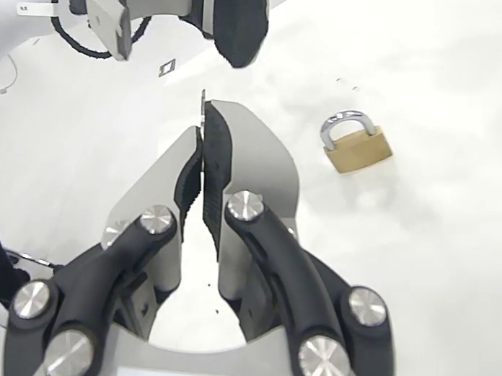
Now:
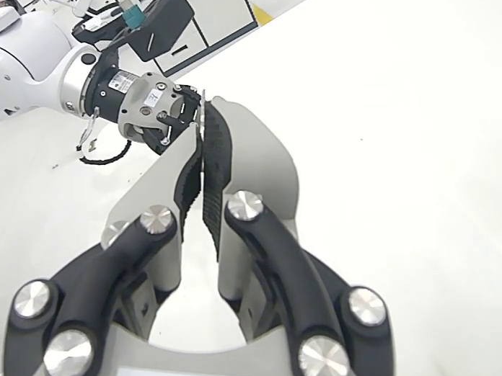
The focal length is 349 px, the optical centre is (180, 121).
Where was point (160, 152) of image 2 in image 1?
hidden
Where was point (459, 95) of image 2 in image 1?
out of view
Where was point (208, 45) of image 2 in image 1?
out of view
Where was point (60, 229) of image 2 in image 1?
[133, 153]
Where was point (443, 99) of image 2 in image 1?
out of view
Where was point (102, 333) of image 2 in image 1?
on the gripper
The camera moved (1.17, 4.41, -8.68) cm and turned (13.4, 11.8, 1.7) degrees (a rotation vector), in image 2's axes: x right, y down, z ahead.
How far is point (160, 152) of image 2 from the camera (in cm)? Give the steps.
Same point in image 1: hidden, so can't triangulate
Depth ≈ 34.6 cm
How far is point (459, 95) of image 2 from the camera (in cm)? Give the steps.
Same point in image 1: out of view, so can't triangulate
Depth ≈ 30.9 cm
